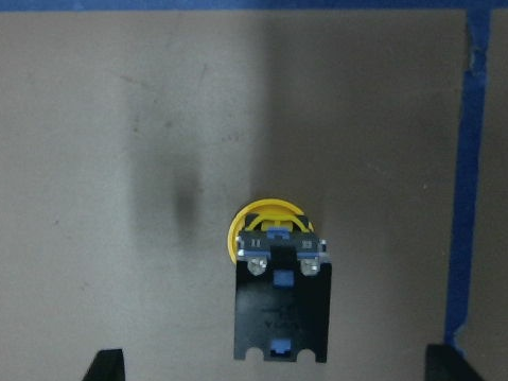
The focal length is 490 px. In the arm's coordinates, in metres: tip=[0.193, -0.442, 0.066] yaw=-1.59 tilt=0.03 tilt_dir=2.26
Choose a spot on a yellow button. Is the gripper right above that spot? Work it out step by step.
Yellow button: at (278, 290)
Where the gripper would land: (271, 356)
Offset right in the picture ≈ 0.003 m
Offset up in the picture ≈ 0.024 m
Picture right, in the arm's axes = (cos(yaw), sin(yaw)) = (cos(-1.59), sin(-1.59)) = (-0.019, -1.000)
Picture up, in the arm's axes = (-sin(yaw), cos(yaw)) = (1.000, -0.019)
Move = offset right × picture right + offset up × picture up = 0.003 × (-0.019, -1.000) + 0.024 × (1.000, -0.019) = (0.024, -0.003) m
Target = tip + move = (0.193, -0.442) + (0.024, -0.003) = (0.217, -0.445) m
Distance to move = √(0.024² + (-0.003)²) = 0.024 m
Lined up (within 0.02 m)? 0.024 ≥ 0.02, so no
